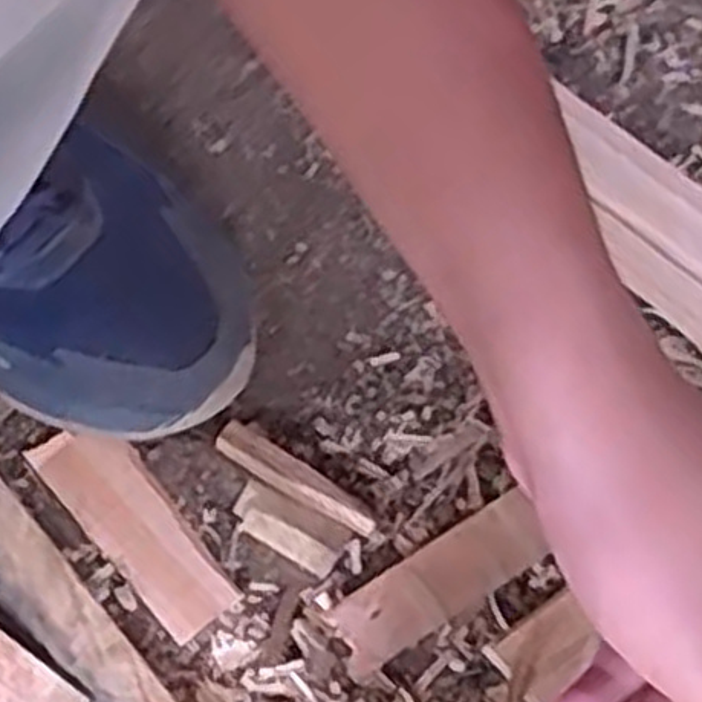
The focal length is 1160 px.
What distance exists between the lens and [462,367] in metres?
0.490

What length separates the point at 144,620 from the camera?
450 mm

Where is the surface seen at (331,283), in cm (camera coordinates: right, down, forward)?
(-0.9, -2.9, 51.3)

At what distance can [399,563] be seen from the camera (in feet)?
1.474

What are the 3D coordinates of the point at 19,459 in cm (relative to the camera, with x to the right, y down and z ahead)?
(-13.7, 4.5, 46.9)

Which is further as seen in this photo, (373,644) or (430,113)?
(373,644)

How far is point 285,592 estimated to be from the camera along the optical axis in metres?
0.458

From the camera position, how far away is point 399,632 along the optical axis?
1.451ft

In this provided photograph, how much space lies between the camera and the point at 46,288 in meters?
0.448

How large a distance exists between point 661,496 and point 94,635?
25.2 cm

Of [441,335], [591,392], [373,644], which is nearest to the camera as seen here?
[591,392]

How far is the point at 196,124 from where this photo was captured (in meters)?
0.544

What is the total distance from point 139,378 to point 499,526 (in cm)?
15.2

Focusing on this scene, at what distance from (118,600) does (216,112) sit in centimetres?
22.9

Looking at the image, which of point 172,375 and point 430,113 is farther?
point 172,375

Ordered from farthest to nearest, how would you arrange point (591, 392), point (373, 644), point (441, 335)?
point (441, 335), point (373, 644), point (591, 392)

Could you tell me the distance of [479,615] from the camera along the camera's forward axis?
0.454 metres

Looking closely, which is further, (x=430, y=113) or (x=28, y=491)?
(x=28, y=491)

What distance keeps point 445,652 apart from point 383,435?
9.2 cm

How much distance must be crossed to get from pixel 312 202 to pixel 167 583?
0.601 ft

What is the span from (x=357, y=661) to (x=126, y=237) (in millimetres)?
190

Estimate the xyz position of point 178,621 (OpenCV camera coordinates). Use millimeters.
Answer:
(-68, 107, 446)

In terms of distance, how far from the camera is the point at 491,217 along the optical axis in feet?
0.927
